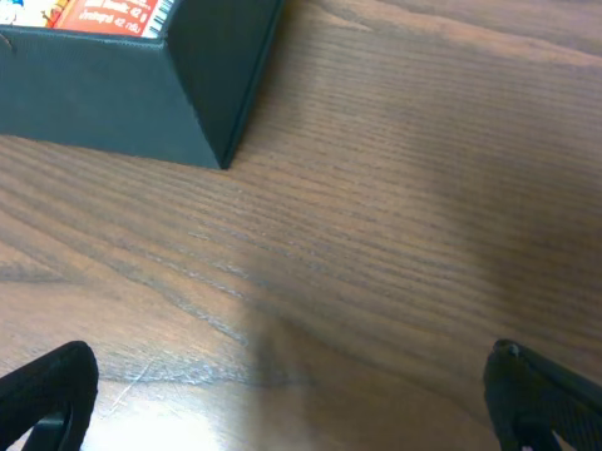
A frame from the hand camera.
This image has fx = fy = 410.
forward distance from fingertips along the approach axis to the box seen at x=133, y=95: 9 cm
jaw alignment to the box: left: 6 cm, up: 5 cm
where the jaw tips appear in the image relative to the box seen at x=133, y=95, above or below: below
